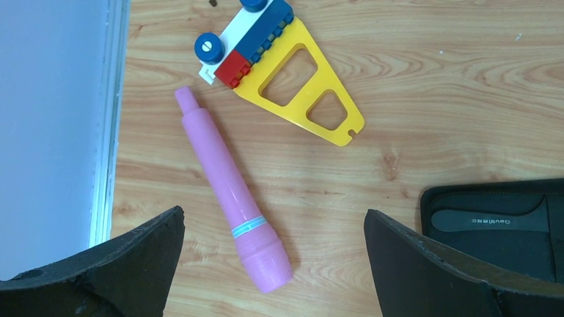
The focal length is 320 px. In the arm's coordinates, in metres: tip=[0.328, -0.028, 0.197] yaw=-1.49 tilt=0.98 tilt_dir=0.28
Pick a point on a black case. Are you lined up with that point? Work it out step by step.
Black case: at (507, 221)
Going straight down, the gripper lands at: (323, 208)
Gap right in the picture ≈ 0.163 m
Gap up in the picture ≈ -0.009 m
Picture right, in the arm's axes = (cos(yaw), sin(yaw)) = (cos(-1.49), sin(-1.49)) = (0.081, -0.997)
Picture up, in the arm's axes = (-sin(yaw), cos(yaw)) = (0.997, 0.081)
Move = gap right · picture right + gap up · picture up = 0.163 · (0.081, -0.997) + (-0.009) · (0.997, 0.081) = (0.004, -0.163) m
Target = tip + move = (0.328, -0.028) + (0.004, -0.163) = (0.332, -0.191) m
Length of the move = √(0.004² + (-0.163)²) = 0.163 m
Lined up (within 0.02 m)? 0.163 ≥ 0.02, so no
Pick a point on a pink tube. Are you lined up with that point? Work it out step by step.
Pink tube: at (263, 257)
Going straight down, the gripper lands at: (323, 208)
Gap right in the picture ≈ -0.051 m
Gap up in the picture ≈ -0.046 m
Picture right, in the arm's axes = (cos(yaw), sin(yaw)) = (cos(-1.49), sin(-1.49)) = (0.081, -0.997)
Picture up, in the arm's axes = (-sin(yaw), cos(yaw)) = (0.997, 0.081)
Move = gap right · picture right + gap up · picture up = -0.051 · (0.081, -0.997) + (-0.046) · (0.997, 0.081) = (-0.050, 0.047) m
Target = tip + move = (0.328, -0.028) + (-0.050, 0.047) = (0.278, 0.019) m
Length of the move = √((-0.050)² + 0.047²) = 0.069 m
Lined up (within 0.02 m)? 0.069 ≥ 0.02, so no
